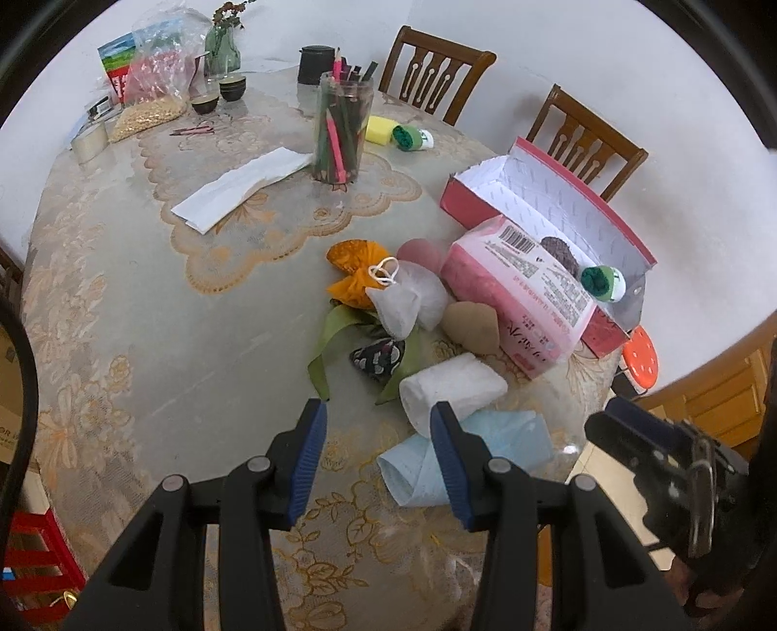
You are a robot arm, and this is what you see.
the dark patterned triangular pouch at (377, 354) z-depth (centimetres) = 19.9
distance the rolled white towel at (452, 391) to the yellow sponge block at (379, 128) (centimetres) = 40.9
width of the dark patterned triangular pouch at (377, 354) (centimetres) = 2.6
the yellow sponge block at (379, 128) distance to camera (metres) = 0.388
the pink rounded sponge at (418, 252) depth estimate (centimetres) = 25.0
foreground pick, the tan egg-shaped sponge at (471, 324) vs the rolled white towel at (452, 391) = rolled white towel
